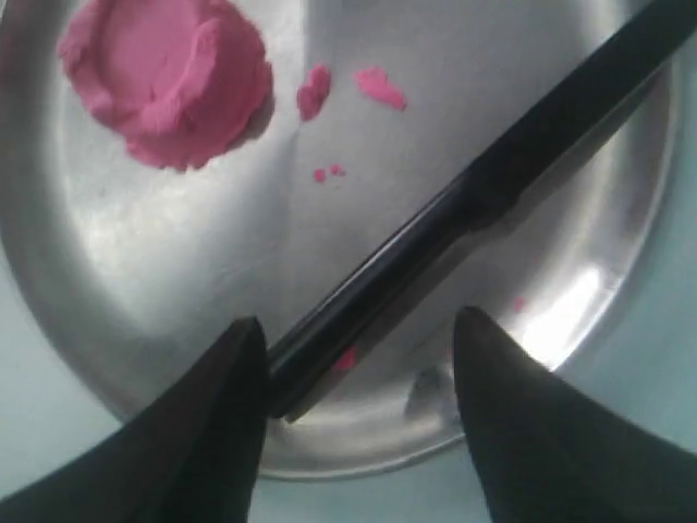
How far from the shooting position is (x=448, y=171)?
0.639ft

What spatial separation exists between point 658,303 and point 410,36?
0.135 m

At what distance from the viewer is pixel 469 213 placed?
0.606ft

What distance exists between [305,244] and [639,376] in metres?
0.134

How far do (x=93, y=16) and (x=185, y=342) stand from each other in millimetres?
118

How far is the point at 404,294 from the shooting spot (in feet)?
0.661

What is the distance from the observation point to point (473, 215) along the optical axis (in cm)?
18.5

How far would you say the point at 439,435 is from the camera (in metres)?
0.192

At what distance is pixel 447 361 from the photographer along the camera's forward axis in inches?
7.82

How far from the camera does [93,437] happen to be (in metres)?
0.225

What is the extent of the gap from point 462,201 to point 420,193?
0.056 ft

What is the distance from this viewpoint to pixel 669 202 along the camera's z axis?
194 mm

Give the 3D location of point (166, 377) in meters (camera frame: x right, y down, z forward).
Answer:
(-0.069, 0.053, 0.206)

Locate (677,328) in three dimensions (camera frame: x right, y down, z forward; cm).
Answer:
(12.2, 3.4, 20.1)

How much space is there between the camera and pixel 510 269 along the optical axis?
0.647 feet

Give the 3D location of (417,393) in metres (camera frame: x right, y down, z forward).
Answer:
(0.026, 0.058, 0.200)

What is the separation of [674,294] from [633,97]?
74mm

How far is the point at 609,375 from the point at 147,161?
0.192 metres
